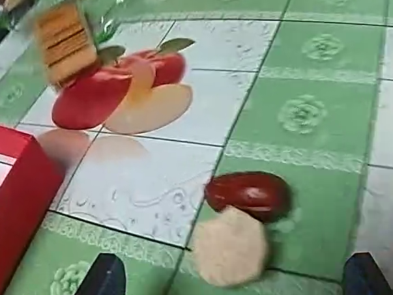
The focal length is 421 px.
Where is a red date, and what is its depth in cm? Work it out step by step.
Pixel: (249, 194)
Edge pixels: (206, 183), (291, 204)
Size in pixels = √((291 - 206)² + (204 - 183)²) = 88 px
Physical size ≈ 3.1 cm
Depth = focal length · physical size / size in pixels = 421 · 3.1 / 88 = 14.8 cm
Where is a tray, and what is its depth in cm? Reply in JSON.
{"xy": [19, 197], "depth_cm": 15.8}
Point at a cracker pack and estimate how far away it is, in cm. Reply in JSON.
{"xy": [63, 40], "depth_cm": 25.2}
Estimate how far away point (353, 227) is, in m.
0.138
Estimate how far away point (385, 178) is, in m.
0.147
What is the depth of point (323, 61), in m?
0.195
